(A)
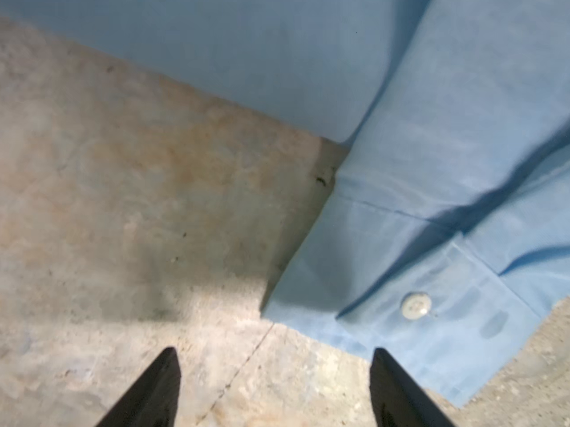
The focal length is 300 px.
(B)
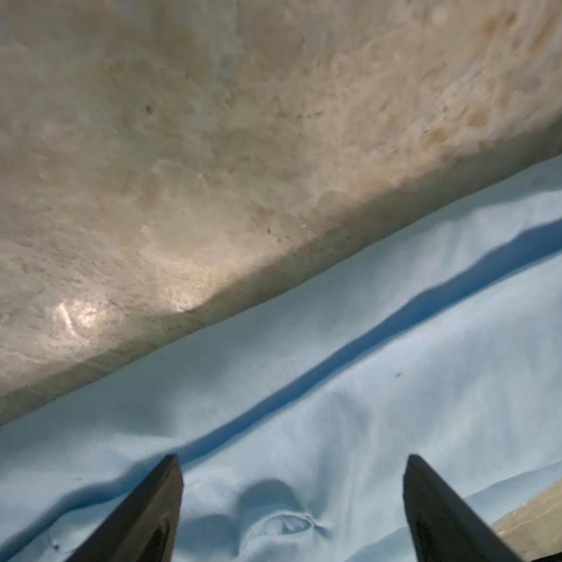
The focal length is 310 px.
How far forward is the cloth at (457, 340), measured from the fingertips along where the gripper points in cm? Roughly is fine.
The remaining forward travel before the fingers are even with the cloth at (457, 340) is 4cm.

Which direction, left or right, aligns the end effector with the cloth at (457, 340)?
The lateral correction needed for the cloth at (457, 340) is to the right.

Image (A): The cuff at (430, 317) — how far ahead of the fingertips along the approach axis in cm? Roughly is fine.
Counting only the direction the gripper points, the cuff at (430, 317) is ahead of the jaw tips by 2cm.

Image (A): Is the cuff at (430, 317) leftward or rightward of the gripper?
With the gripper as reference, the cuff at (430, 317) sits to the right.

